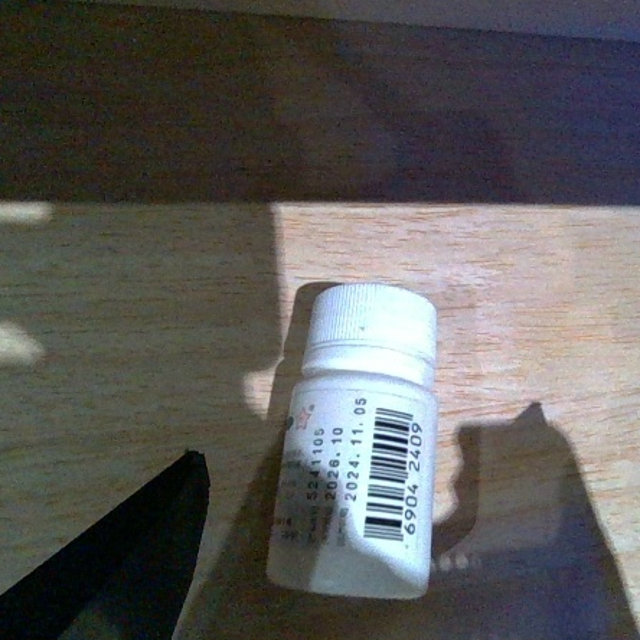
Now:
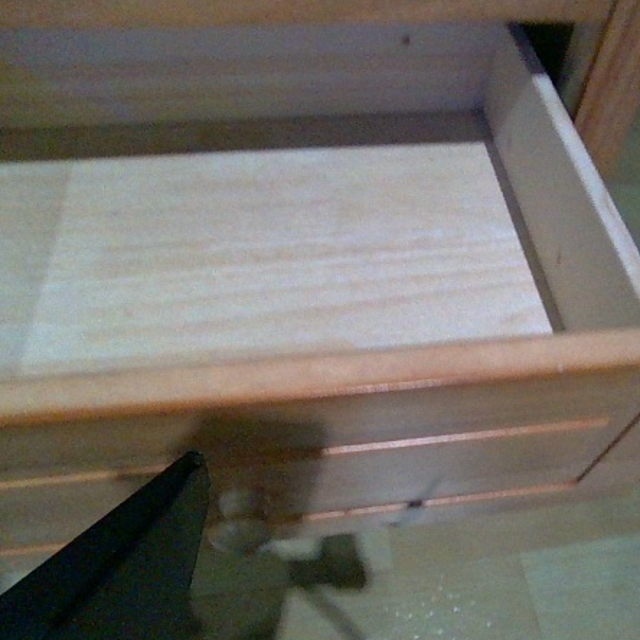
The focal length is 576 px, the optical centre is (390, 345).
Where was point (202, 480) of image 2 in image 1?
on the gripper
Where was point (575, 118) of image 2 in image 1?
out of view
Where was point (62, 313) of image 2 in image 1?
out of view
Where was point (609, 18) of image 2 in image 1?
out of view
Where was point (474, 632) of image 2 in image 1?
out of view
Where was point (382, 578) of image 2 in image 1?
out of view
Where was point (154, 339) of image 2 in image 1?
out of view
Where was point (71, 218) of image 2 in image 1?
out of view
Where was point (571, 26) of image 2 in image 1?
out of view
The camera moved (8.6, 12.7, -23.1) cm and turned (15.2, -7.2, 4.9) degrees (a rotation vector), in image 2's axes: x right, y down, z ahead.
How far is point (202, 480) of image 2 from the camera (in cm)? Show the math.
Match in image 1: it moves with the camera, so can't triangulate
Estimated depth ≈ 9.9 cm
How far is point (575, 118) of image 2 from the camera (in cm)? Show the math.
Match in image 1: out of view, so can't triangulate
Estimated depth ≈ 32.3 cm
